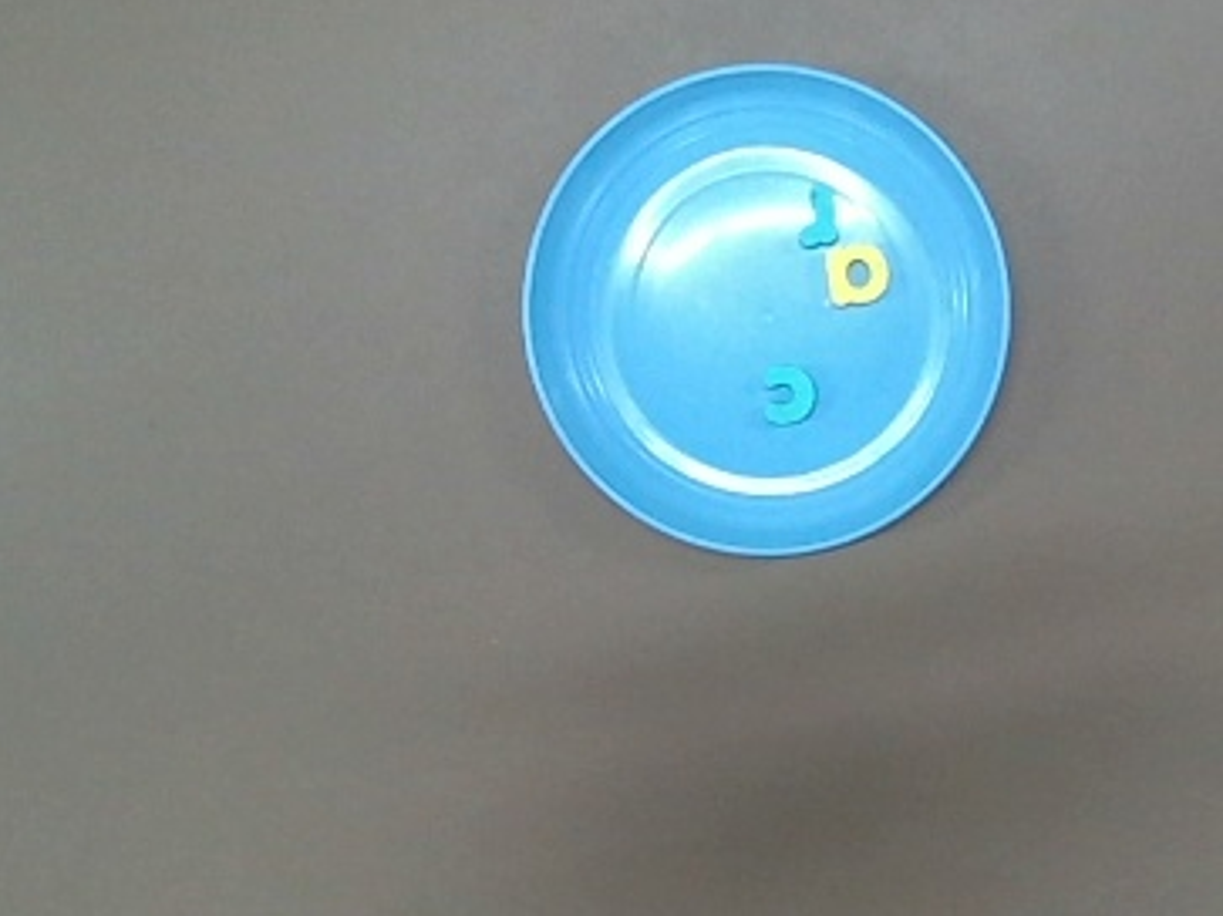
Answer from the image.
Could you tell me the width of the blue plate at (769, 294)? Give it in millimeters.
My estimate is 198 millimeters.
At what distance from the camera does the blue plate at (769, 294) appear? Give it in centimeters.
Estimated at 54.6 centimeters.
